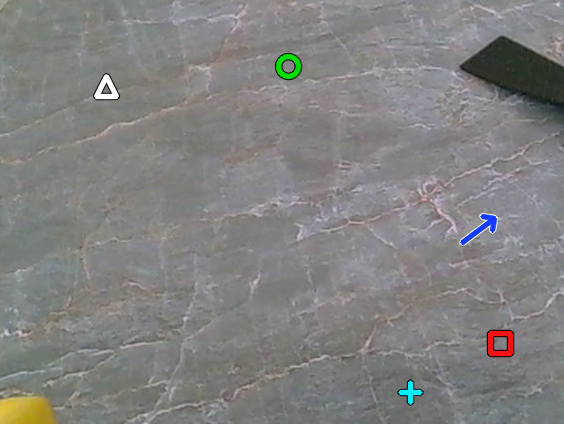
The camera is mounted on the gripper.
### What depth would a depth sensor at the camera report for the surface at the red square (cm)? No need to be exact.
It's 16 cm away.

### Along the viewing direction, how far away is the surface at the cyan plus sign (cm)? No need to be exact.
That's 16 cm.

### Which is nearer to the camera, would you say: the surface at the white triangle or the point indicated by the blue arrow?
Pretty sure it's the point indicated by the blue arrow.

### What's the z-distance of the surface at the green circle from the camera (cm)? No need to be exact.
Maybe 25 cm.

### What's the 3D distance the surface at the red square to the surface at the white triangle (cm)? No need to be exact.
It comes to 19 cm.

